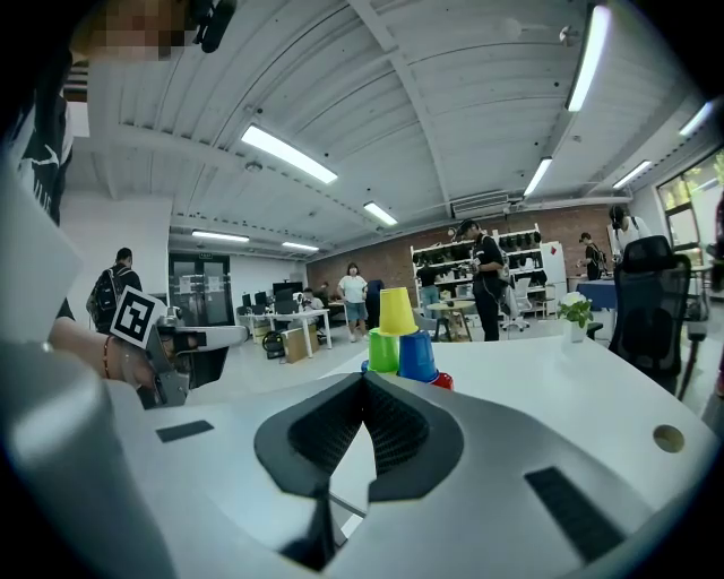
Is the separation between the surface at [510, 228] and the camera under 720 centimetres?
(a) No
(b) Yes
b

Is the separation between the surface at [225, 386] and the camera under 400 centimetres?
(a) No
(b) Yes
b

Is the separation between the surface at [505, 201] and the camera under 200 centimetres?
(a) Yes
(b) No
b

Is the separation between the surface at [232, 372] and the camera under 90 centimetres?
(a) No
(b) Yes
a

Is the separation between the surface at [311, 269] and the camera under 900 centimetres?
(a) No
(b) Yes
b

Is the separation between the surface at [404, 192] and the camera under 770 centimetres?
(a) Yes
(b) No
a

